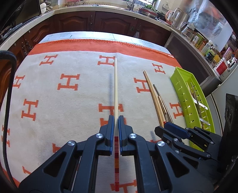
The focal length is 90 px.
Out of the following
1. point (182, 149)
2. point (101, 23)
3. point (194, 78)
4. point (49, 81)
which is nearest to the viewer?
point (182, 149)

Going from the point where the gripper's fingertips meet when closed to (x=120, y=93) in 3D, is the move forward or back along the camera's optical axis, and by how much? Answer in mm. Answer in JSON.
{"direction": "forward", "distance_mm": 61}

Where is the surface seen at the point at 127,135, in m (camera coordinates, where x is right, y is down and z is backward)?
(0.010, 0.041, -0.082)

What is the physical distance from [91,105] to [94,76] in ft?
0.24

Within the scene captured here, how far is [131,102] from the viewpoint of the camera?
186 millimetres

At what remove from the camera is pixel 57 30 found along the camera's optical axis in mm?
535

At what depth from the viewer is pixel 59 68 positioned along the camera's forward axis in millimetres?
190

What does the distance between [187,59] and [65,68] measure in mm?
827

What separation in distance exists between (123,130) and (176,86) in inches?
9.43

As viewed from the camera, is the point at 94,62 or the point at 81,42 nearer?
the point at 94,62

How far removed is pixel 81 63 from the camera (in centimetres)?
21.4

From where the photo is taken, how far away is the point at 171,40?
2.282ft

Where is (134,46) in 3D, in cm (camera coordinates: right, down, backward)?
(7.0, -18.3, -32.5)

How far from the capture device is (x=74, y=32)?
32.3 centimetres

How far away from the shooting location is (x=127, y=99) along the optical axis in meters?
0.19

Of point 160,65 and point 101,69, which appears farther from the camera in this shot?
point 160,65

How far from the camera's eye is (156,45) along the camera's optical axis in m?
0.42

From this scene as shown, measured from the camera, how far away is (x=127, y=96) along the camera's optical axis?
190 mm

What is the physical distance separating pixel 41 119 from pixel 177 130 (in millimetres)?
255

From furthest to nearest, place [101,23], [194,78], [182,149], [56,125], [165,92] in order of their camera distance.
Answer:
1. [101,23]
2. [194,78]
3. [165,92]
4. [56,125]
5. [182,149]

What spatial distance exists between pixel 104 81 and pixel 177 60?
2.584ft

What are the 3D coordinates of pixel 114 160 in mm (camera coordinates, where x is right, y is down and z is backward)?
(-4, 110, -118)

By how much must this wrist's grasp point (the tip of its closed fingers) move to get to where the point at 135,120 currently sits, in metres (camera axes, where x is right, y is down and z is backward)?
(0.035, 0.017, -0.036)

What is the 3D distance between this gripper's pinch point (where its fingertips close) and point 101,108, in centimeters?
4.4

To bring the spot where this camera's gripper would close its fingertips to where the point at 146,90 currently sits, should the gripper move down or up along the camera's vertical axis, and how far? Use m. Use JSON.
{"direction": "up", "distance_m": 0.039}

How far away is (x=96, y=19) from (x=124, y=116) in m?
0.77
